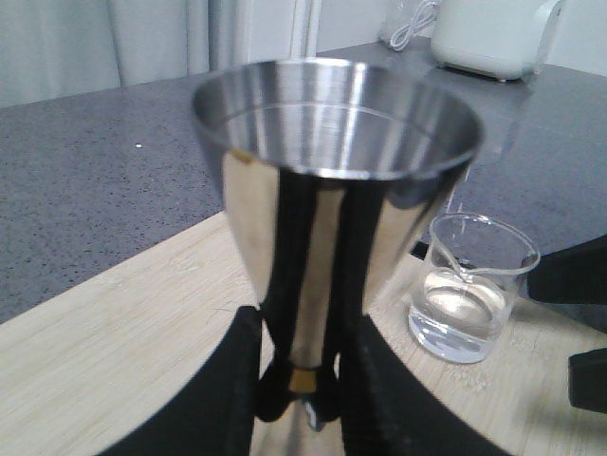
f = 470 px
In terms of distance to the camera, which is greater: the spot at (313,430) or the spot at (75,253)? the spot at (75,253)
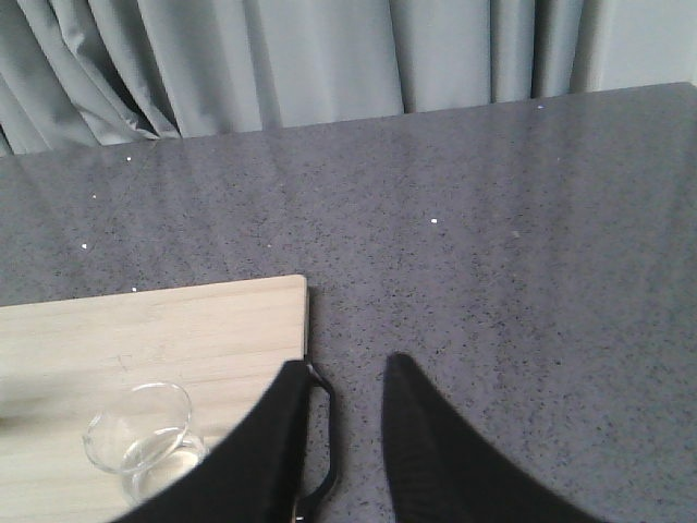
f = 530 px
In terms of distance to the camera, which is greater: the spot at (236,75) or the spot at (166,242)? the spot at (236,75)
